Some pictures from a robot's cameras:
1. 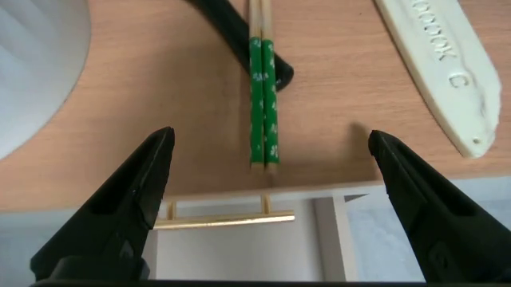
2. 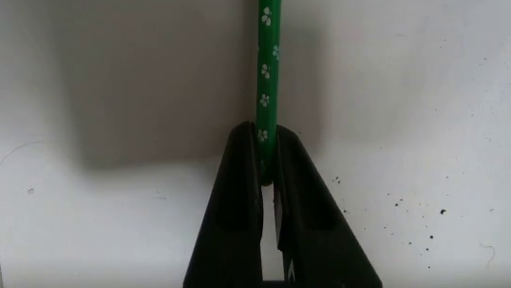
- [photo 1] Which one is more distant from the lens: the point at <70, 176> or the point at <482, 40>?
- the point at <482, 40>
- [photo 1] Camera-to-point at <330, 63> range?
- around 17.2 centimeters
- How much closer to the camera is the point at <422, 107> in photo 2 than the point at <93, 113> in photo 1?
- 2.1 centimeters
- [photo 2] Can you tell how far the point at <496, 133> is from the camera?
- around 14.5 centimeters
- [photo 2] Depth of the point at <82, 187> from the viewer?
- around 13.1 centimeters
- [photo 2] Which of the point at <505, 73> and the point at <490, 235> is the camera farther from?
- the point at <490, 235>
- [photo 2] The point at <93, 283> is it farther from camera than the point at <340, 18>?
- yes
